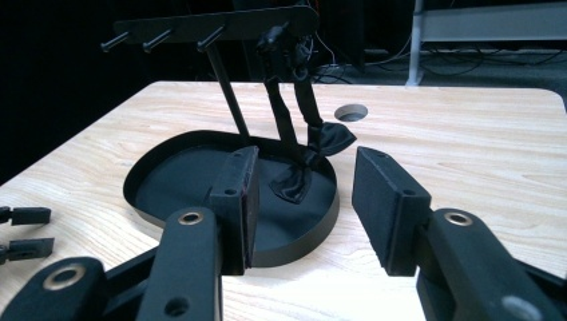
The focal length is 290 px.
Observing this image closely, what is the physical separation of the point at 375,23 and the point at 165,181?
1913 mm

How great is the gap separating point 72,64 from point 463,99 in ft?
4.003

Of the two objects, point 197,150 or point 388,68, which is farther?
point 388,68

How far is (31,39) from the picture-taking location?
36.23 inches

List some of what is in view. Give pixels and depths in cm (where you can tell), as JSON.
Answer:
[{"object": "tray", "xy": [166, 174], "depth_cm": 42.3}, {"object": "bow tie", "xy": [304, 163]}]

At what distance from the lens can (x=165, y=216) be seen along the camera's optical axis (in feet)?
1.179

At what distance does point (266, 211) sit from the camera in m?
0.326

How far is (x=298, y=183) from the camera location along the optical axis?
0.942 feet

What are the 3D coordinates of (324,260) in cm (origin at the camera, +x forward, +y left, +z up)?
(26.9, -3.8, -9.3)

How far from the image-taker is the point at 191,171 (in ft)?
1.357

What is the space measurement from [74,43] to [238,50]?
83.5cm

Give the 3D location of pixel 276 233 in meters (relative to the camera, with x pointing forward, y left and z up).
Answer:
(0.302, 0.007, -0.076)

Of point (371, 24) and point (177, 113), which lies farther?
point (371, 24)

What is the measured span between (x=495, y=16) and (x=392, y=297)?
1.516 meters

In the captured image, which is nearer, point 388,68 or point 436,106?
point 436,106

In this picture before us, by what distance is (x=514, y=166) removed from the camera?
0.977ft

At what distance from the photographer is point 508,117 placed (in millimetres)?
354

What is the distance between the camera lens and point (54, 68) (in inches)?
38.92
